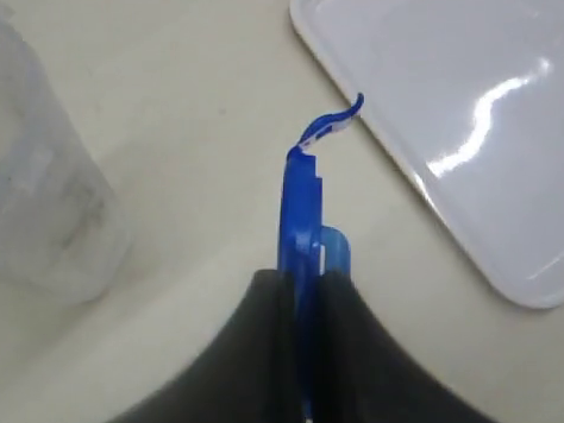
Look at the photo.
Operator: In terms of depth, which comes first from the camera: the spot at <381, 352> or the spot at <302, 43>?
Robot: The spot at <381, 352>
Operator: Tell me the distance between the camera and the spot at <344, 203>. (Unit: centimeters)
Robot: 36.1 cm
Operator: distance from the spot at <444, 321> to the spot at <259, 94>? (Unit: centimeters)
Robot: 18.3 cm
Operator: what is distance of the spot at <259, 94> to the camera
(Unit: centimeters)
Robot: 38.2 cm
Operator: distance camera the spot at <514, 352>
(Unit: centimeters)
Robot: 33.5 cm
